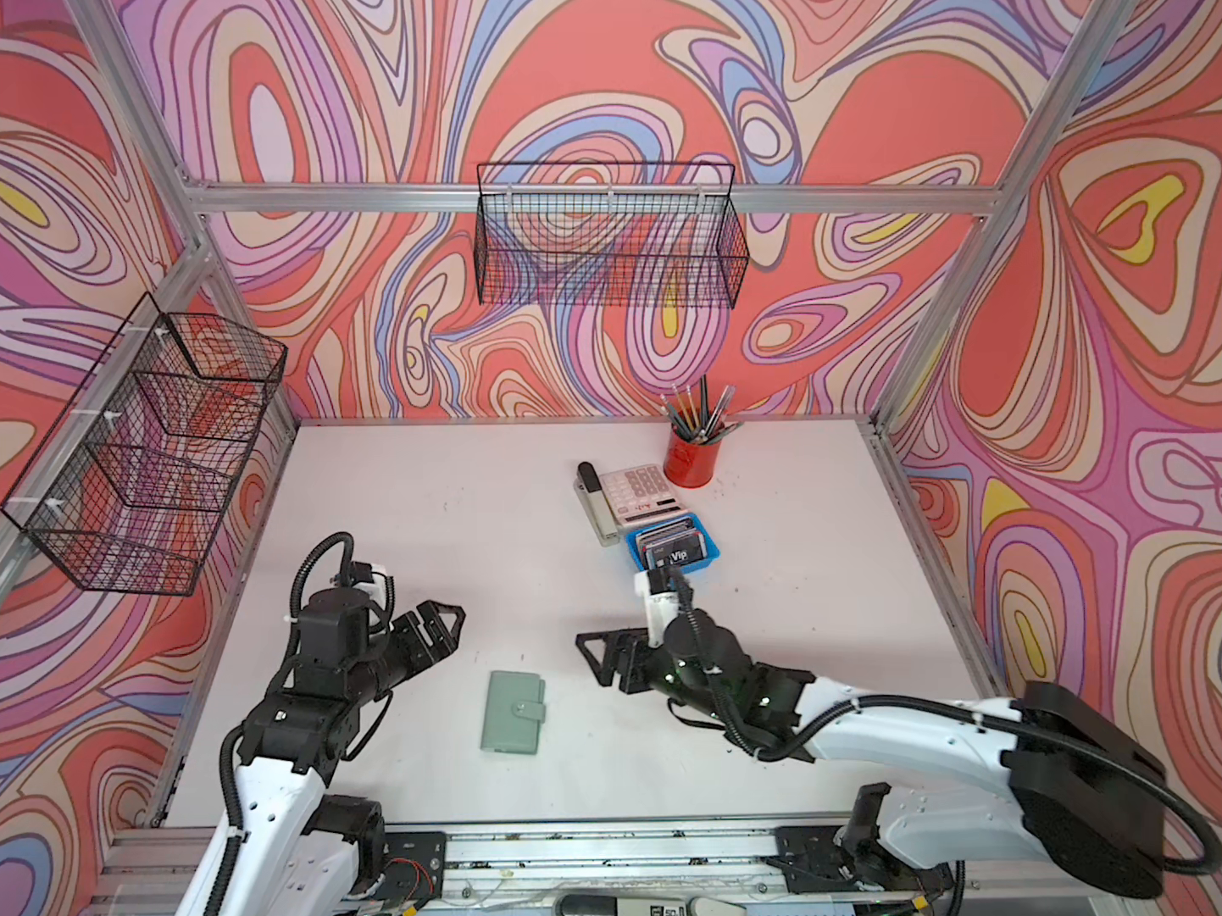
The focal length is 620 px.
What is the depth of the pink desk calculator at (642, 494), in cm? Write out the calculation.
True size: about 12.3 cm
Edges: (610, 502), (674, 487)
Size in the image = sqrt((674 - 610)^2 + (502 - 487)^2) = 66 px
Depth = focal length * true size / size in the image = 620 * 12.3 / 66 = 115.5 cm
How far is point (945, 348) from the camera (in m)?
1.10
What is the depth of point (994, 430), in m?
0.96
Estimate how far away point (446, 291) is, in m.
1.07
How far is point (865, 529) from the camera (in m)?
1.07
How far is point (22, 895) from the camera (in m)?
0.64
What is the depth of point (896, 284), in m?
1.07
